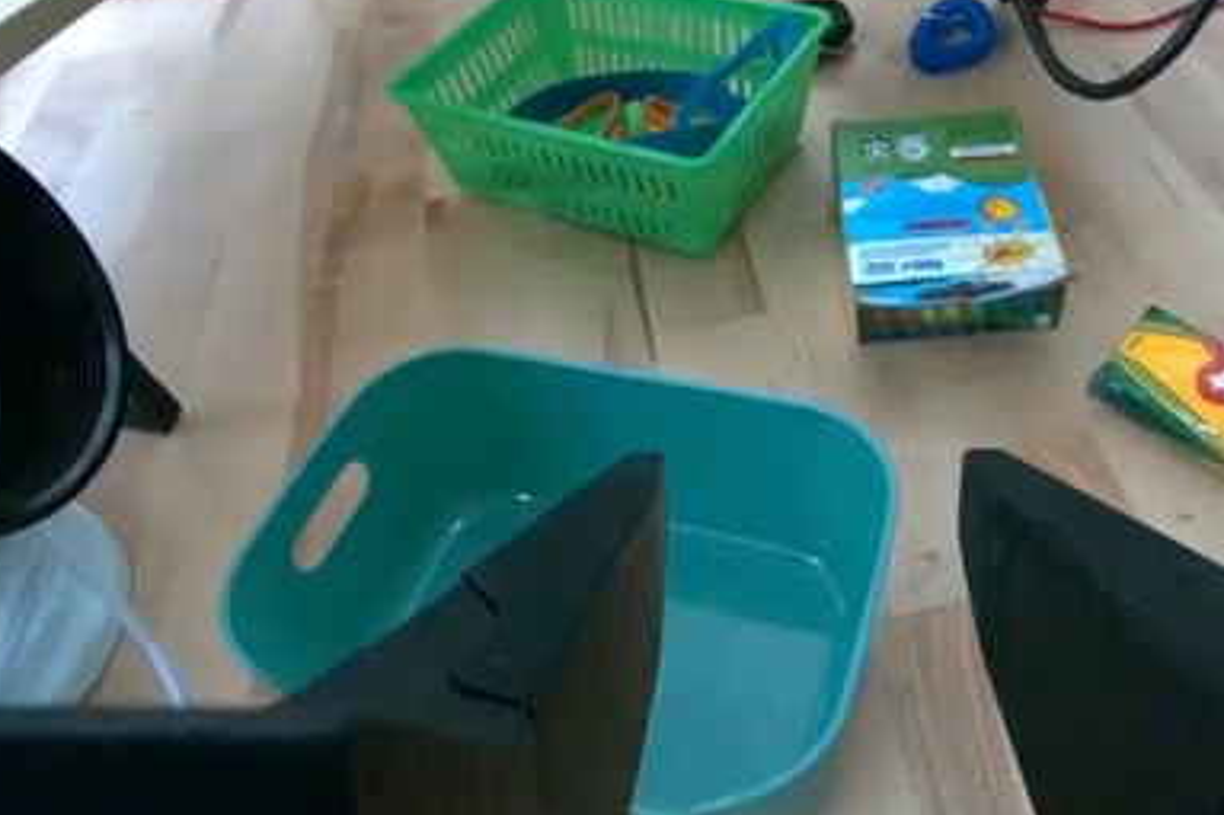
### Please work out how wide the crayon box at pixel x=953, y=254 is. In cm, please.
Around 7.2 cm.

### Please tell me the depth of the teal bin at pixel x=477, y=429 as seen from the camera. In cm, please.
Around 30.8 cm.

